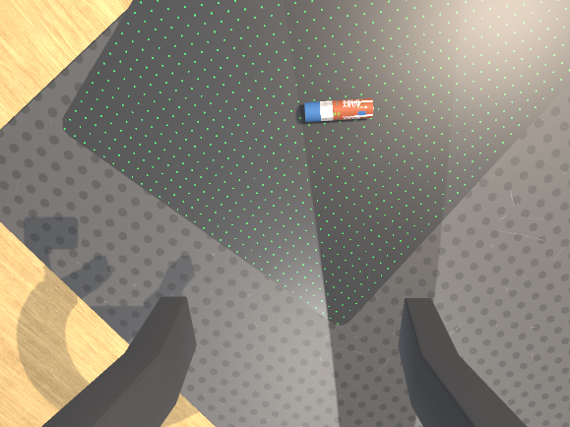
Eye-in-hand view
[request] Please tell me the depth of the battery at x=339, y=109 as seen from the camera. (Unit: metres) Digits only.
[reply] 0.386
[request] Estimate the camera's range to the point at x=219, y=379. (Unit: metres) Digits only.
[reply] 0.497
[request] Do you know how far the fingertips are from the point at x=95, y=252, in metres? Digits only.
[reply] 0.384
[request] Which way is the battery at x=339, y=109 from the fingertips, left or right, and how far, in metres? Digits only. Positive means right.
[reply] 0.026
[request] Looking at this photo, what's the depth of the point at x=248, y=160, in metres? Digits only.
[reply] 0.417
